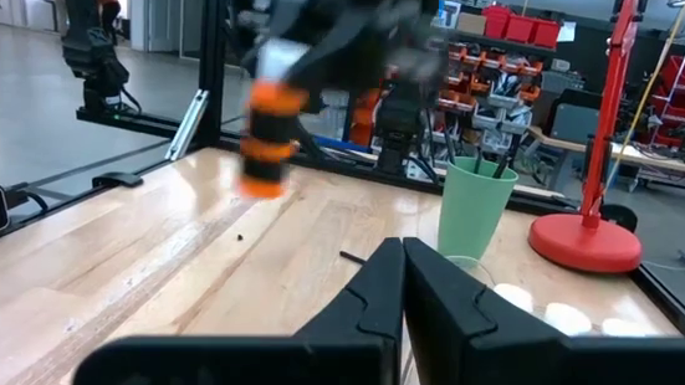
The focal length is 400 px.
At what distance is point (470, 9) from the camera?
6.743ft

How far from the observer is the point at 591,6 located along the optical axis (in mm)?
4161

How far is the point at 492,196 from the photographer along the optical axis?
0.47m

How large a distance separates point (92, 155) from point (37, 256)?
9.276 ft

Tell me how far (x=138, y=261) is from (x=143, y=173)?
0.25 meters

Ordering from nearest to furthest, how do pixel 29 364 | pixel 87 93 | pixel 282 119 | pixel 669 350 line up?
pixel 669 350
pixel 282 119
pixel 29 364
pixel 87 93

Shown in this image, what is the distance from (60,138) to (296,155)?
300.7 centimetres

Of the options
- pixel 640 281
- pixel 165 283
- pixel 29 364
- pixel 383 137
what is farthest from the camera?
pixel 383 137

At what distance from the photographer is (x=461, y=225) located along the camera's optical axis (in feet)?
1.61

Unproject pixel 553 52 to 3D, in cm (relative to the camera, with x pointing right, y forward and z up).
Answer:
(105.7, 195.3, 69.9)

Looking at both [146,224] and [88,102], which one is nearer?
[146,224]

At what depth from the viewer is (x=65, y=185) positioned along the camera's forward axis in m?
2.41

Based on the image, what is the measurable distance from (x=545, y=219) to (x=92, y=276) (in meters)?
0.60

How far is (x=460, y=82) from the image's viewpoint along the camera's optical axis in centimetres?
220.8

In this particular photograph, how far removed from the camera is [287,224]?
546 millimetres

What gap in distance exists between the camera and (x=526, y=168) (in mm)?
2815

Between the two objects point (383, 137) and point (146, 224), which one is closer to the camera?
point (146, 224)

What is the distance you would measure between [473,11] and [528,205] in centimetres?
166.7

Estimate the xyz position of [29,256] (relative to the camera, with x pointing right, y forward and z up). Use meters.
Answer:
(-0.301, 0.402, -0.061)

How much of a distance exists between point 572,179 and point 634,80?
184.6 centimetres

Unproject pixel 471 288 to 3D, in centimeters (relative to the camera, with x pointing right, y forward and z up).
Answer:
(2.4, 7.3, -1.8)

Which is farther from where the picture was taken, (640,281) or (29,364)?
(640,281)

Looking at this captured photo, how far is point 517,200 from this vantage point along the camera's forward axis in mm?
740
